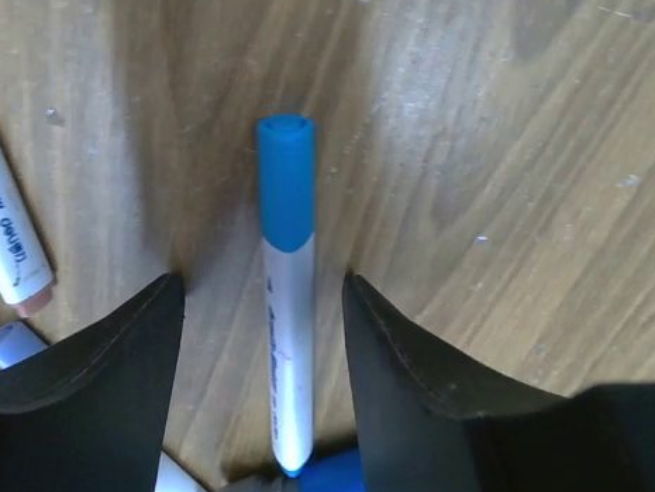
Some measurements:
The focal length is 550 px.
Input: Checking: how far is the spot at pixel <652, 357> from my camera right now (cm)?
Output: Its depth is about 18.0 cm.
Input: What's the distance to the spot at pixel <421, 198> from the camera position (cm)?
Output: Estimated at 14.0 cm.
Input: Camera-to-spot at pixel <161, 327> range (cm)?
Output: It's 12.0 cm away.
Input: Check which of the spot at pixel <537, 363> and the spot at pixel <61, 41> is farther from the camera.
Output: The spot at pixel <537, 363>.
Input: Tell me the distance between the spot at pixel <409, 315> and the spot at pixel <421, 198>. Answer in cm.
Output: Close to 3.9 cm.
Input: How far away does the spot at pixel <409, 315> sit from the point where this was shot (cm)?
Output: Close to 16.3 cm.
